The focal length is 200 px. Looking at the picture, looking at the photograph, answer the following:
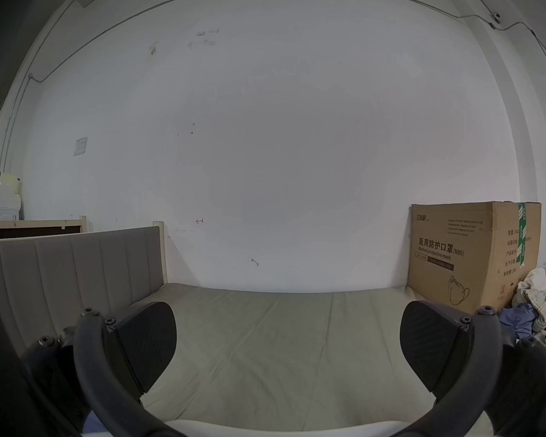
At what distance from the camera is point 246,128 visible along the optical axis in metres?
1.11

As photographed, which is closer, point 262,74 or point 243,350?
point 243,350

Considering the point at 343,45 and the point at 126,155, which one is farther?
the point at 126,155

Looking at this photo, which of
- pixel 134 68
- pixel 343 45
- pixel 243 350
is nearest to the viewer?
pixel 243 350

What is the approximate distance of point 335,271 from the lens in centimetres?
109.5

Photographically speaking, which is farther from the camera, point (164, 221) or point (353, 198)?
point (164, 221)

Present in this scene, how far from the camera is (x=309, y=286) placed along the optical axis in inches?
43.72

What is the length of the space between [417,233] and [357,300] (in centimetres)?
51.0

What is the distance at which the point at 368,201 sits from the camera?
1.06 m

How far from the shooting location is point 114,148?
120.8 cm

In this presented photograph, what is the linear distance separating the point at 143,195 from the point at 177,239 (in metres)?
0.39

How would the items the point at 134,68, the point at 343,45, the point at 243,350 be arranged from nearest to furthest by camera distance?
the point at 243,350 → the point at 343,45 → the point at 134,68

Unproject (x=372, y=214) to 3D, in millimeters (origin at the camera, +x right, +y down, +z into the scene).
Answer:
(563, -16, 1062)

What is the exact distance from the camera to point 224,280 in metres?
1.16

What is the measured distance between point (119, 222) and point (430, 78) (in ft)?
8.26

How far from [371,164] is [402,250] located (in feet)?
1.79

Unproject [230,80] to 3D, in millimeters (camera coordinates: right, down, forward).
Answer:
(-293, -887, 1108)

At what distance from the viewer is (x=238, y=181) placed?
1.13 m

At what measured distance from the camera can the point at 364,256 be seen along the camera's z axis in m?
1.08

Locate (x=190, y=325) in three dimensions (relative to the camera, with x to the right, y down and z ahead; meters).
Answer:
(-0.331, 0.427, 0.705)

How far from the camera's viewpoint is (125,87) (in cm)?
119.1

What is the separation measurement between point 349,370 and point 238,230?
87.4 cm

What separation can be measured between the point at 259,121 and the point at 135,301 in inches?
47.07
